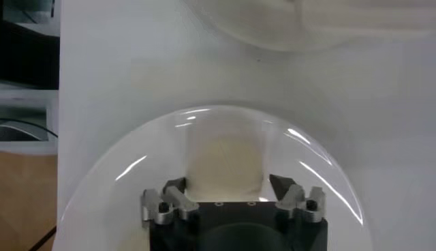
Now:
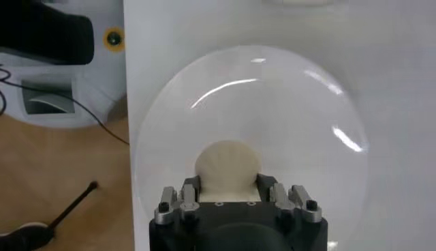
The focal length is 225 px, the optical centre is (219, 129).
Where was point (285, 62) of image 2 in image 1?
[262, 126]
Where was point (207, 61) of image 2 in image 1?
[158, 124]
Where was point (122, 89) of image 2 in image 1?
hidden
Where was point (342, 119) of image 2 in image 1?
[336, 200]
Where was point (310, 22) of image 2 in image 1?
[297, 73]
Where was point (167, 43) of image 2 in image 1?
[114, 96]
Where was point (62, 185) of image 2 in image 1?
[35, 215]
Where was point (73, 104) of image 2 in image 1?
[46, 132]
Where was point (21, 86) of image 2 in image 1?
out of view
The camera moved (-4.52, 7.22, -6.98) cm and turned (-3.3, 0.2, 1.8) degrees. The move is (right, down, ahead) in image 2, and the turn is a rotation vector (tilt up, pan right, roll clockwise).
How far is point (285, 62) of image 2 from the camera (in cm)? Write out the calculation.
In image 1: (262, 126)
Lens distortion: small
Without the rotation = (262, 126) rotated by (3.3, -0.2, -1.8) degrees = (261, 112)
Disparity in y = 112 - 62 = 50 px
Pixels from centre = 112 - 129 = -17 px
Depth = (focal length × move down - pixels from centre × move ahead) / disparity = (225 × 7.22 - (-17) × (-6.98)) / 50 = (1624.5 - 118.66) / 50 = 1505.84 / 50 = 30.1 cm
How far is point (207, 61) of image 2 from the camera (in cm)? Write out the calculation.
In image 1: (158, 124)
Lens distortion: small
Without the rotation = (158, 124) rotated by (3.3, -0.2, -1.8) degrees = (157, 113)
Disparity in y = 113 - 61 = 52 px
Pixels from centre = 113 - 129 = -16 px
Depth = (focal length × move down - pixels from centre × move ahead) / disparity = (225 × 7.22 - (-16) × (-6.98)) / 52 = (1624.5 - 111.68) / 52 = 1512.82 / 52 = 29.1 cm
